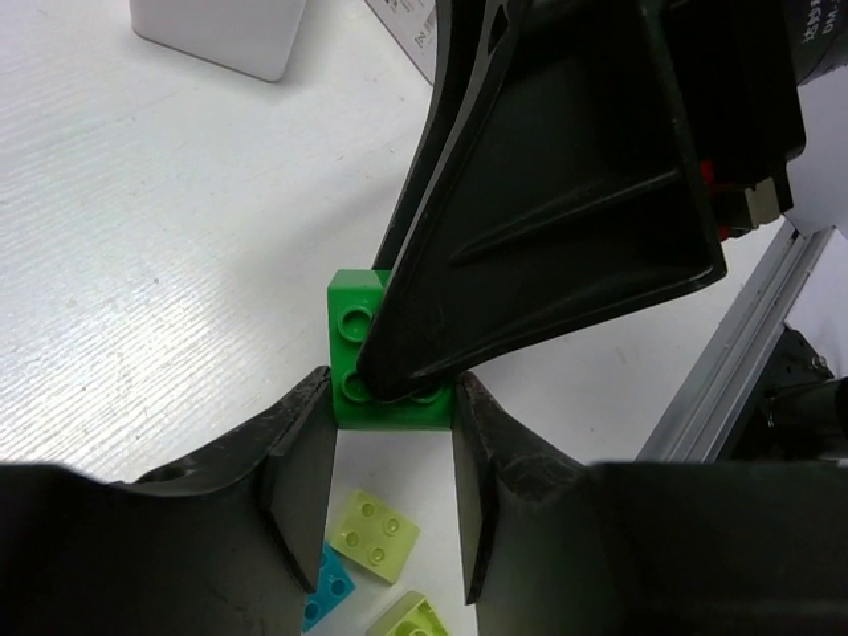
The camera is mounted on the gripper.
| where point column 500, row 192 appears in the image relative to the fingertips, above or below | above |
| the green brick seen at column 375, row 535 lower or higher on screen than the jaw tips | lower |
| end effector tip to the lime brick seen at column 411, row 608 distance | 17.4 centimeters |
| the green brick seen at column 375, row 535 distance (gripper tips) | 15.4 centimeters |
